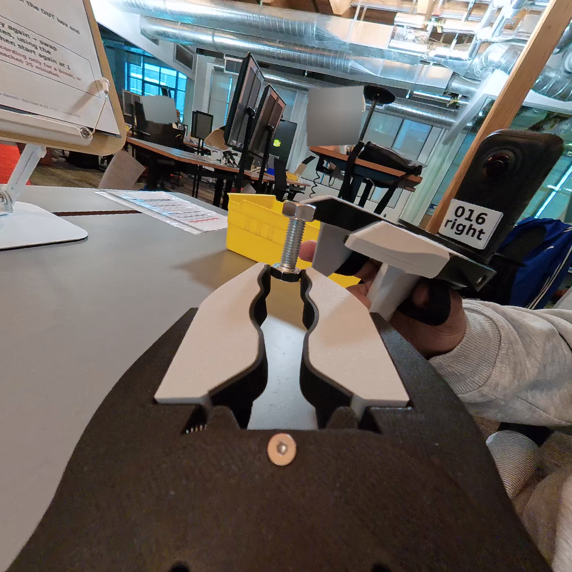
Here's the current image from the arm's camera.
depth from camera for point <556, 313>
28.4 cm.
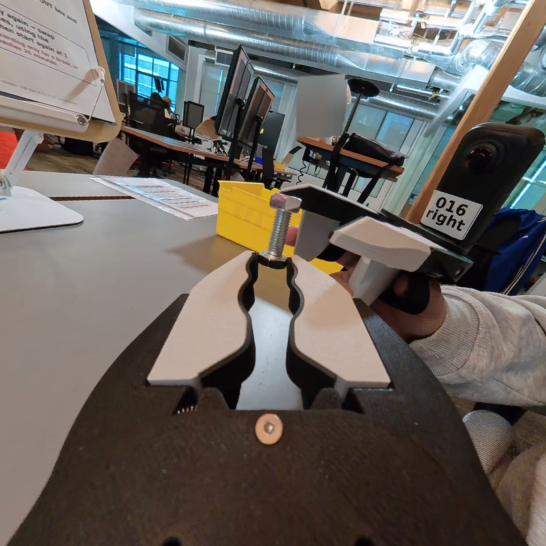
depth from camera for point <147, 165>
226.5 cm.
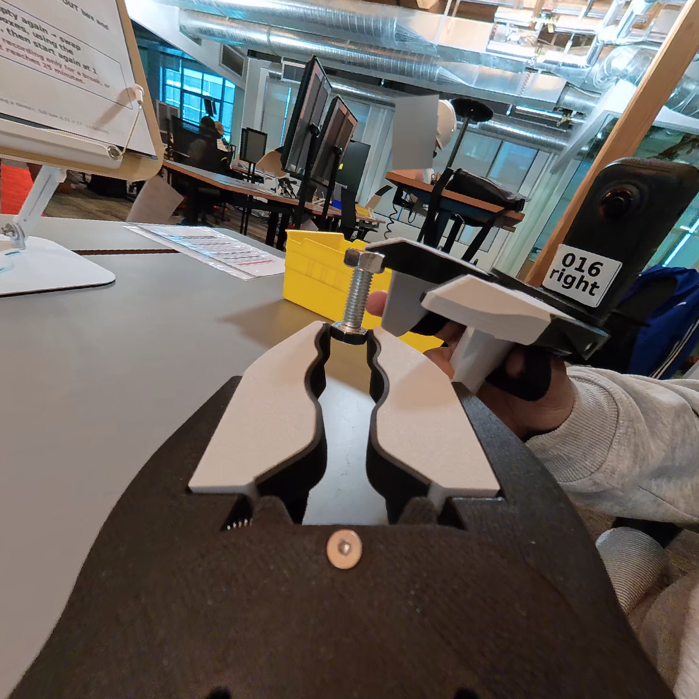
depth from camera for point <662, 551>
26.5 cm.
